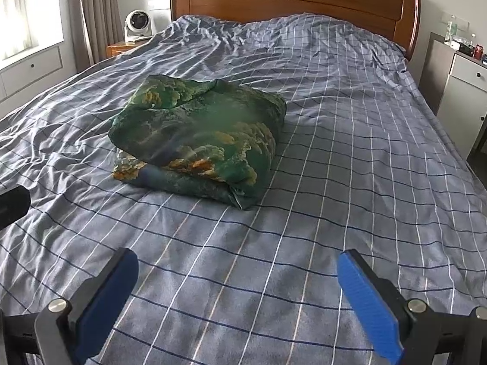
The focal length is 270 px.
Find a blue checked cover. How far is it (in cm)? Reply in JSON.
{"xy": [238, 334], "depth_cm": 24.8}
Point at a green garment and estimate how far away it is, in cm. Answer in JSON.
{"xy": [188, 137], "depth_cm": 41.8}
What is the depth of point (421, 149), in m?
0.537
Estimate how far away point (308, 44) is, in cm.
123.6
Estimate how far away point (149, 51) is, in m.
1.211
